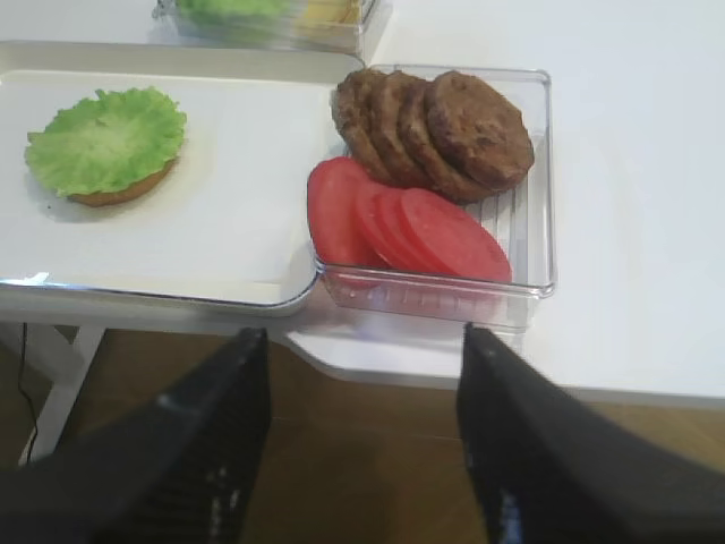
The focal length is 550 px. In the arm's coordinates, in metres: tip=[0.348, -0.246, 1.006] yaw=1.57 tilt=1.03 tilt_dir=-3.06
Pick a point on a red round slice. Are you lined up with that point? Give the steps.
Red round slice: pixel (438, 229)
Going straight down, the gripper lands at: (412, 535)
Offset right in the picture ≈ 0.026 m
Offset up in the picture ≈ 0.158 m
Picture right, in the arm's axes = (cos(yaw), sin(yaw)) = (cos(1.57), sin(1.57)) = (0.001, 1.000)
Picture up, in the arm's axes = (-sin(yaw), cos(yaw)) = (-1.000, 0.001)
Move = offset right * picture right + offset up * picture up = 0.026 * (0.001, 1.000) + 0.158 * (-1.000, 0.001) = (-0.158, 0.026) m
New position = tip + move = (0.348, -0.246) + (-0.158, 0.026) = (0.190, -0.220) m
Length of the move = sqrt((-0.158)^2 + 0.026^2) = 0.160 m
Lined up (within 0.02 m)? 0.160 >= 0.02, so no
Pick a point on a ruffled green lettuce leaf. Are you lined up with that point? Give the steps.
Ruffled green lettuce leaf: pixel (102, 144)
Going straight down, the gripper lands at: (412, 535)
Offset right in the picture ≈ -0.220 m
Offset up in the picture ≈ 0.268 m
Picture right, in the arm's axes = (cos(yaw), sin(yaw)) = (cos(1.57), sin(1.57)) = (0.001, 1.000)
Picture up, in the arm's axes = (-sin(yaw), cos(yaw)) = (-1.000, 0.001)
Move = offset right * picture right + offset up * picture up = -0.220 * (0.001, 1.000) + 0.268 * (-1.000, 0.001) = (-0.268, -0.220) m
New position = tip + move = (0.348, -0.246) + (-0.268, -0.220) = (0.080, -0.466) m
Length of the move = sqrt((-0.268)^2 + (-0.220)^2) = 0.347 m
Lined up (within 0.02 m)? 0.347 >= 0.02, so no
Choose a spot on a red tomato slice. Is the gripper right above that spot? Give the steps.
Red tomato slice: pixel (333, 184)
Going straight down, the gripper lands at: (412, 535)
Offset right in the picture ≈ -0.033 m
Offset up in the picture ≈ 0.174 m
Picture right, in the arm's axes = (cos(yaw), sin(yaw)) = (cos(1.57), sin(1.57)) = (0.001, 1.000)
Picture up, in the arm's axes = (-sin(yaw), cos(yaw)) = (-1.000, 0.001)
Move = offset right * picture right + offset up * picture up = -0.033 * (0.001, 1.000) + 0.174 * (-1.000, 0.001) = (-0.174, -0.033) m
New position = tip + move = (0.348, -0.246) + (-0.174, -0.033) = (0.174, -0.279) m
Length of the move = sqrt((-0.174)^2 + (-0.033)^2) = 0.177 m
Lined up (within 0.02 m)? 0.177 >= 0.02, so no
